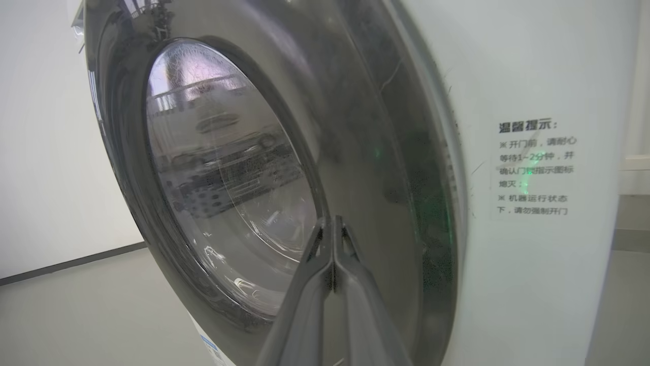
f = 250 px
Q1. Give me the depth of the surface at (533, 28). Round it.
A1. Approx. 10 cm.

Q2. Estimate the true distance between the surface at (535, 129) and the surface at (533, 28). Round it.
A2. Approx. 4 cm.

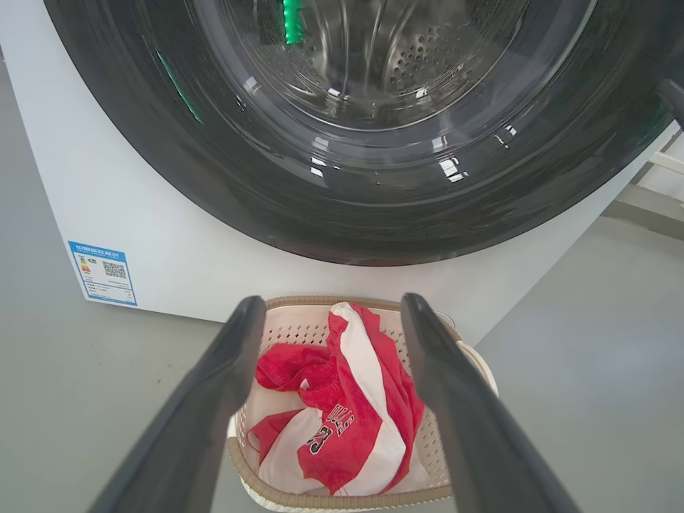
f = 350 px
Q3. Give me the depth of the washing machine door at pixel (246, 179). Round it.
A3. Approx. 32 cm.

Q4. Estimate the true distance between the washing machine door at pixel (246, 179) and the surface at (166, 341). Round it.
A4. Approx. 33 cm.

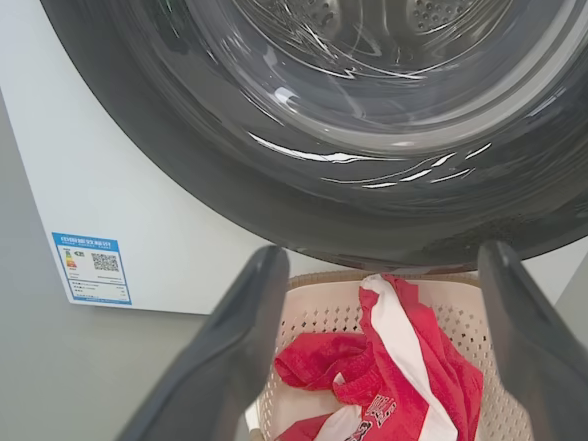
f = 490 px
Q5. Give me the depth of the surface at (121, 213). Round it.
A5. Approx. 55 cm.

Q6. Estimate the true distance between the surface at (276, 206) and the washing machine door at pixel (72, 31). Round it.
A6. Approx. 21 cm.

